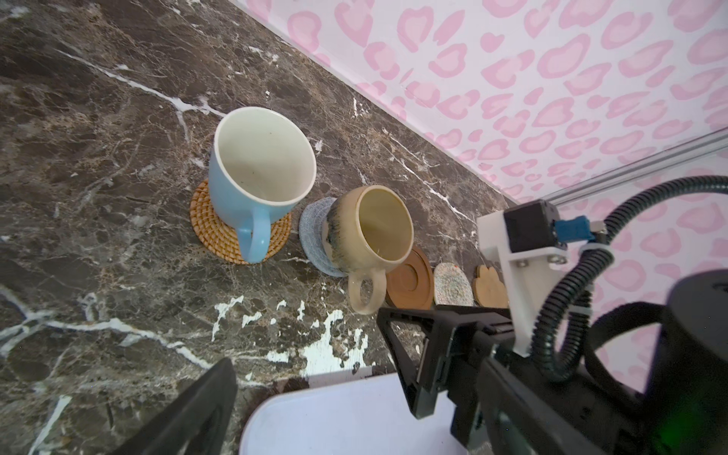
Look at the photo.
Relative to where the jaws point in the wrist view, the light blue mug at (271, 160) is 2.8 centimetres up.
Compared with the fingertips, the blue-grey coaster at (314, 214) sits off to the side by 4.9 centimetres to the left.
Relative to the gripper, the orange coaster at (218, 237) is on the left.
The pale yellow mug at (370, 207) is positioned to the gripper's right.
The lateral move that lines the hand up with the light blue mug at (271, 160) is 8.2 centimetres to the left.
